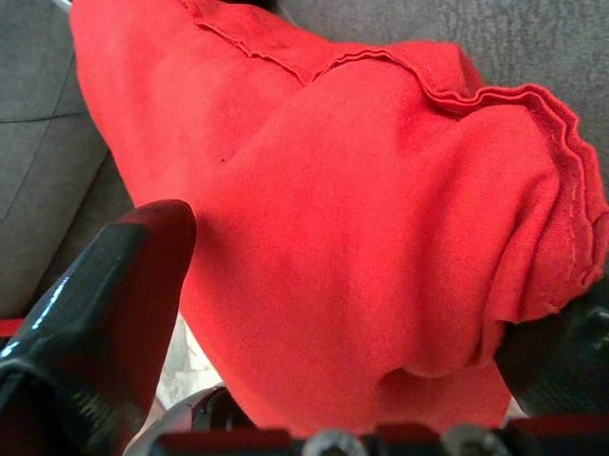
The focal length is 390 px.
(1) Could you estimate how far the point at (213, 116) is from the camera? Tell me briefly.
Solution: 121 mm, roughly.
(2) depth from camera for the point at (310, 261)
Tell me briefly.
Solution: It's 87 mm away.
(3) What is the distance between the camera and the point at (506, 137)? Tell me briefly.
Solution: Its depth is about 66 mm.
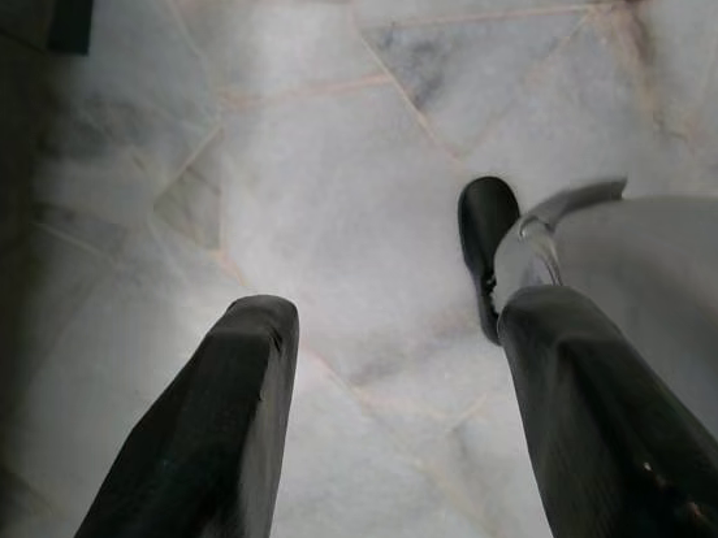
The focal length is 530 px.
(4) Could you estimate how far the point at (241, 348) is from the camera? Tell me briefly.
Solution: 72 mm, roughly.
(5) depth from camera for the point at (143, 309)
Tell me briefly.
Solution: It's 690 mm away.
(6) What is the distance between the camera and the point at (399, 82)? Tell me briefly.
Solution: Its depth is about 605 mm.
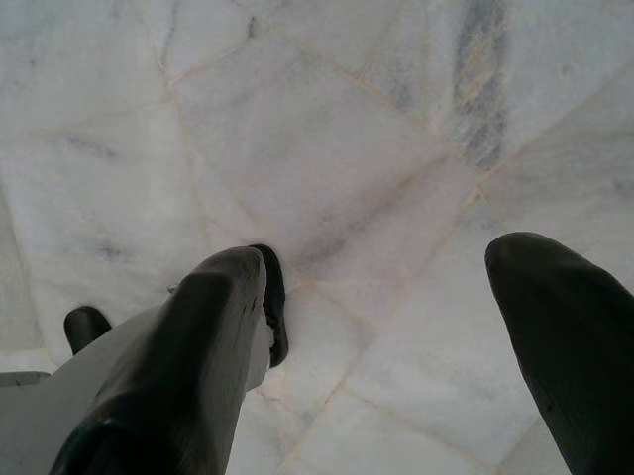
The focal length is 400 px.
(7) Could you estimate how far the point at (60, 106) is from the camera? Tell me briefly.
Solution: 624 mm, roughly.
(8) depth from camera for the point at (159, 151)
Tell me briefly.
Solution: It's 623 mm away.
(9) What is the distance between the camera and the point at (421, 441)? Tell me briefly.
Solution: Its depth is about 655 mm.
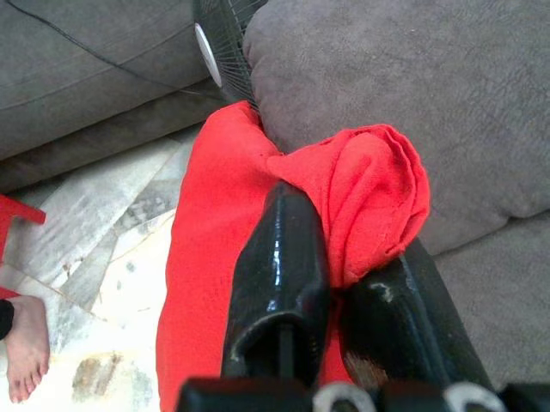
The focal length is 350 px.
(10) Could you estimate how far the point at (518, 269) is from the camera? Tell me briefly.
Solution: 260 mm, roughly.
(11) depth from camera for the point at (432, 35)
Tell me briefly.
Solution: It's 237 mm away.
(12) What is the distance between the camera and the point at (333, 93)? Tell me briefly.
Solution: Its depth is about 248 mm.
